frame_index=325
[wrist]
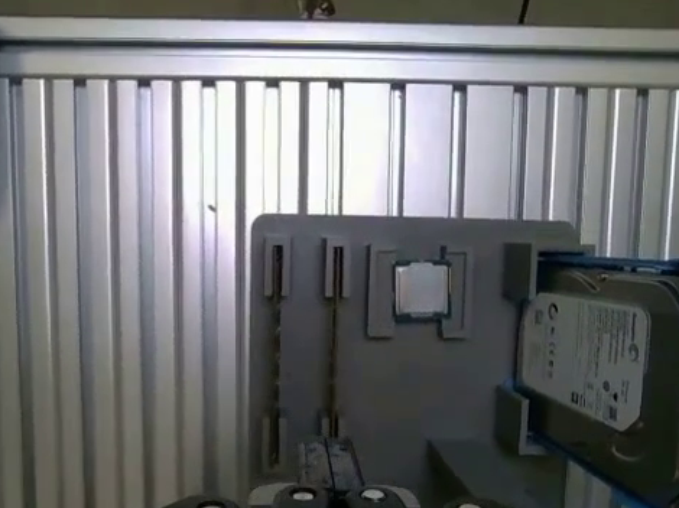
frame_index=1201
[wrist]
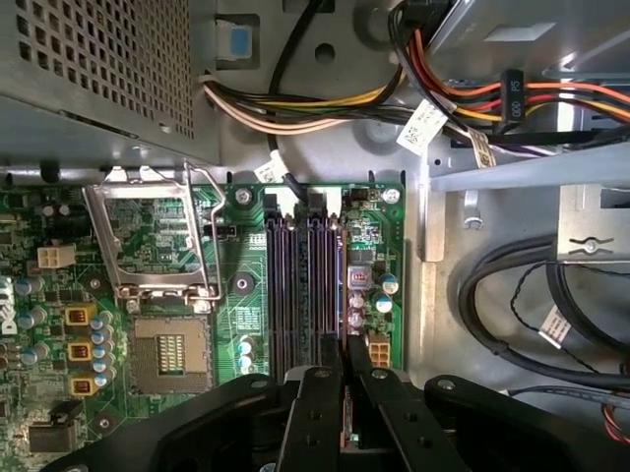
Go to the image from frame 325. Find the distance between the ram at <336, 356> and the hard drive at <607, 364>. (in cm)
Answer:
15.2 centimetres.
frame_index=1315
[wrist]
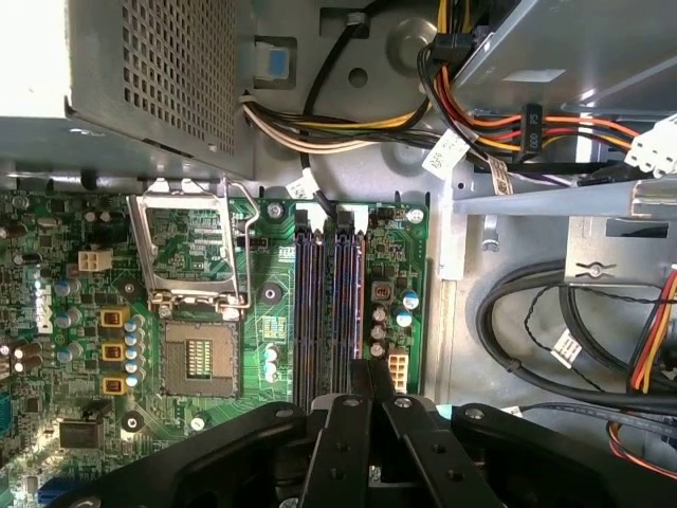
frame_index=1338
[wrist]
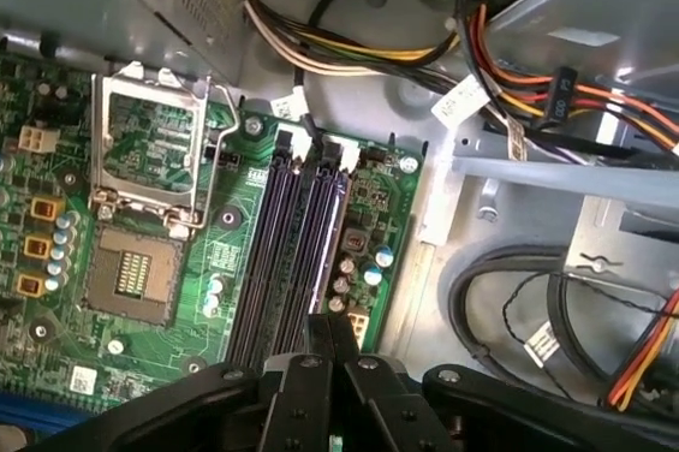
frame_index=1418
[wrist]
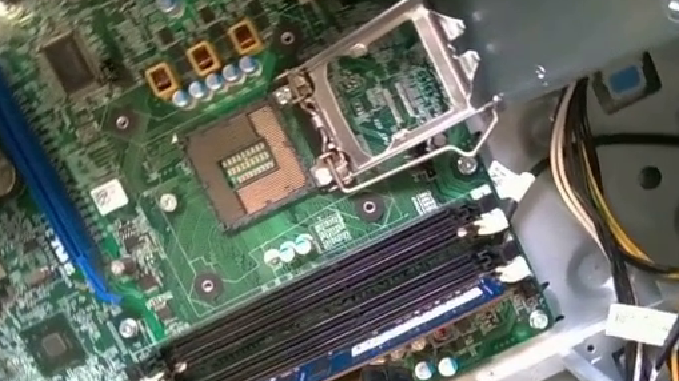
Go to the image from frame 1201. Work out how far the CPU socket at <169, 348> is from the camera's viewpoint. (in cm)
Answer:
19.9 centimetres.
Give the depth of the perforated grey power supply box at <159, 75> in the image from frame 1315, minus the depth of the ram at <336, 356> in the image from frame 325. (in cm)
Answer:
-25.5 centimetres.
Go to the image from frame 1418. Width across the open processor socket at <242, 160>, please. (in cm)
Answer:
3.9 centimetres.
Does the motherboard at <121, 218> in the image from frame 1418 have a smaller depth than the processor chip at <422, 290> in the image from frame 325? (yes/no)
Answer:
Yes.
